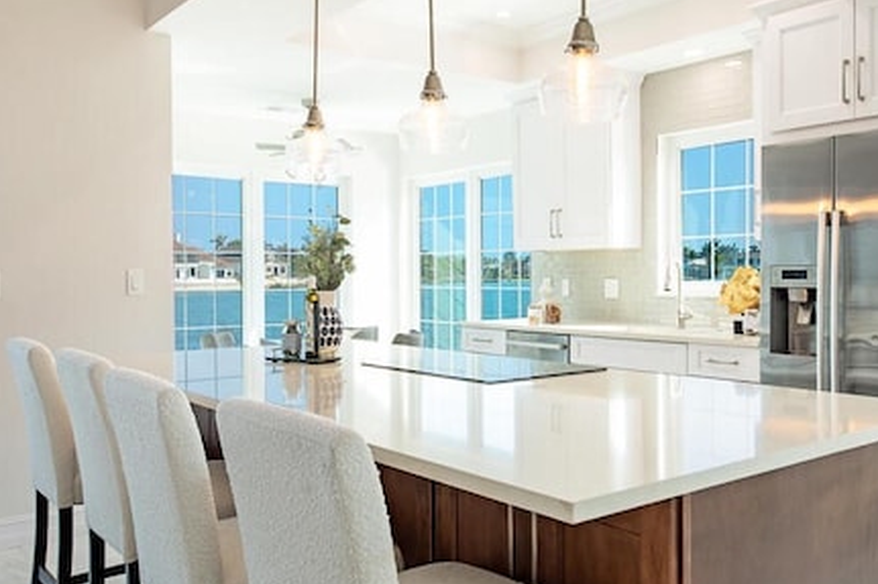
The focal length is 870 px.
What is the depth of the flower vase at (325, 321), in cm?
314.4
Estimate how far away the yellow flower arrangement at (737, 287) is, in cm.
445.7
